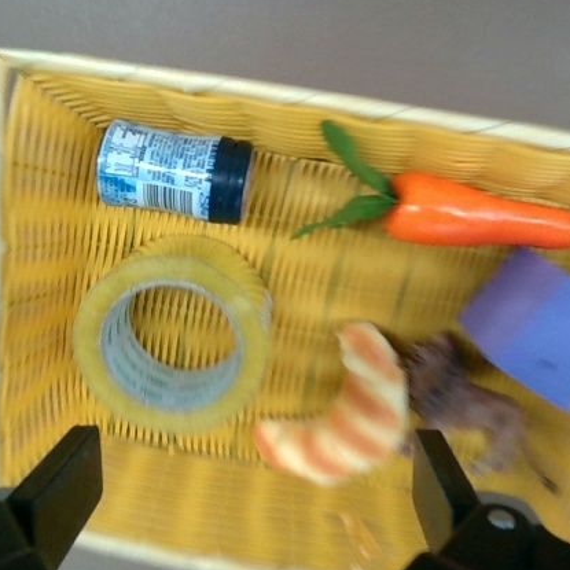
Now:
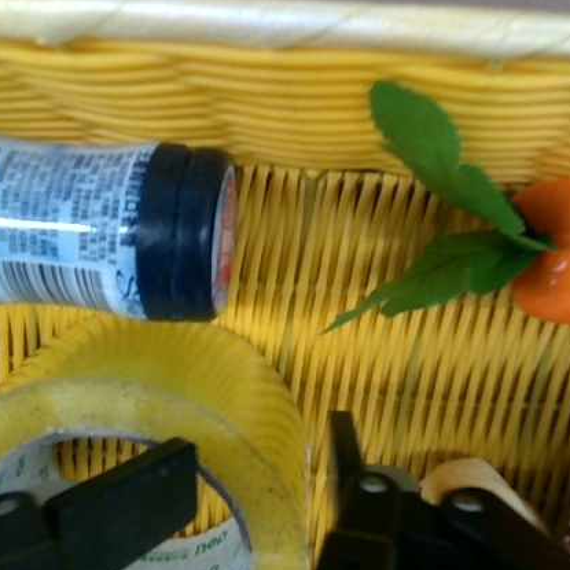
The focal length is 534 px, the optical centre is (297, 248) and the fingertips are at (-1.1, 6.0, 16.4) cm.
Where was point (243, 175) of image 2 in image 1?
[257, 155]
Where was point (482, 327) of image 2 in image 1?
[376, 249]
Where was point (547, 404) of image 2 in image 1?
[412, 297]
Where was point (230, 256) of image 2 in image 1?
[247, 196]
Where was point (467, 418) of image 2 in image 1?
[366, 301]
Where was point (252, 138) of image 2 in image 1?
[264, 138]
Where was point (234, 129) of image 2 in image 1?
[256, 133]
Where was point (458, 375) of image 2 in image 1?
[362, 276]
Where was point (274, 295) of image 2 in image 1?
[266, 222]
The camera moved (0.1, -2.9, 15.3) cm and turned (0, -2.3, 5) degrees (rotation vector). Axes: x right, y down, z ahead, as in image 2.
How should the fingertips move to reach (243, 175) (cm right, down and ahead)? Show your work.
Same point in image 1: (257, 155)
Lens distortion: small
With the camera's turn undone = (257, 155) rotated by (0, 2.3, -5) degrees = (271, 158)
Disparity in x = 271 - 243 = 28 px
Pixels from centre = 271 - 297 = -26 px
Depth = (focal length * move right - pixels from centre * move ahead) / disparity = (534 * 0.1 - (-26) * 15.3) / 28 = (53.4 - (-397.8)) / 28 = 451.2 / 28 = 16.1 cm
Right of the camera = (x - centre x) * depth / focal length = (243 - 297) * 16.1 / 534 = -1.6 cm
Down from the camera = (y - centre y) * depth / focal length = (175 - 248) * 16.1 / 534 = -2.2 cm
Offset = (right, down, depth) - fingertips = (-1.6, -2.2, 16.1) - (-1.1, 6.0, 16.4) = (-0.5, -8.2, -0.3) cm
Between the fingers? no
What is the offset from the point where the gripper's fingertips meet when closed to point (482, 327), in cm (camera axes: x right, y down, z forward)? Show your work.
Same point in image 1: (376, 249)
Lens distortion: small
With the camera's turn undone = (376, 249) rotated by (0, 2.3, -5) degrees = (398, 241)
Disparity in y = 241 - 327 = -86 px
Pixels from centre = 241 - 248 = -7 px
Depth = (focal length * move down - pixels from centre * move ahead) / disparity = (534 * (-2.9) - (-7) * 15.3) / (-86) = (-1548.6 - (-107.1)) / (-86) = -1441.5 / (-86) = 16.8 cm
Right of the camera = (x - centre x) * depth / focal length = (482 - 297) * 16.8 / 534 = 5.8 cm
Down from the camera = (y - centre y) * depth / focal length = (327 - 248) * 16.8 / 534 = 2.5 cm
Offset = (right, down, depth) - fingertips = (5.8, 2.5, 16.8) - (-1.1, 6.0, 16.4) = (6.9, -3.5, 0.4) cm
Between the fingers? no
